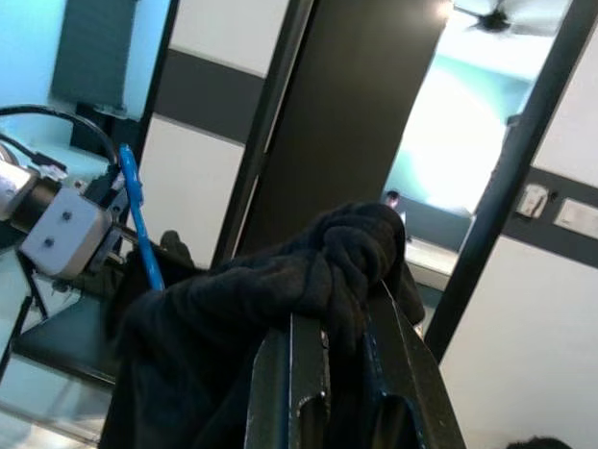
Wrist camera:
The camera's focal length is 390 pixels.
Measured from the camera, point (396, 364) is 2.7in away.
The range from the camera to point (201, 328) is 3.8in.
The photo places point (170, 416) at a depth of 4.0in.
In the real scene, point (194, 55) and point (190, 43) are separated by 1.4in, point to point.
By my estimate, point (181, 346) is 4.0in from the camera.
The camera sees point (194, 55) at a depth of 46.6in.
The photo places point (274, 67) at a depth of 44.3in.
